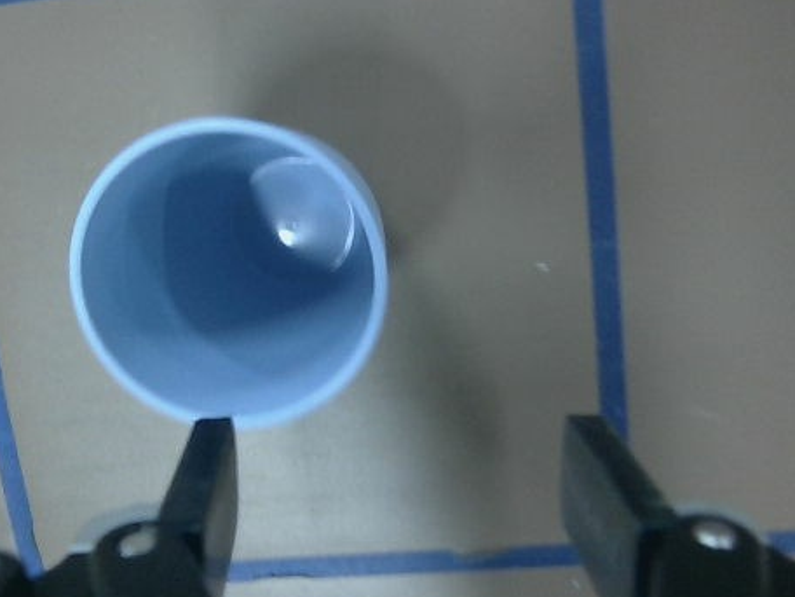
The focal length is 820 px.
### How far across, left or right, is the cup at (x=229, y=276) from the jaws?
54 millimetres to the left.

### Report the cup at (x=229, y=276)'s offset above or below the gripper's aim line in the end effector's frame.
5 millimetres up.

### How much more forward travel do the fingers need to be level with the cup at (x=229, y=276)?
129 millimetres.

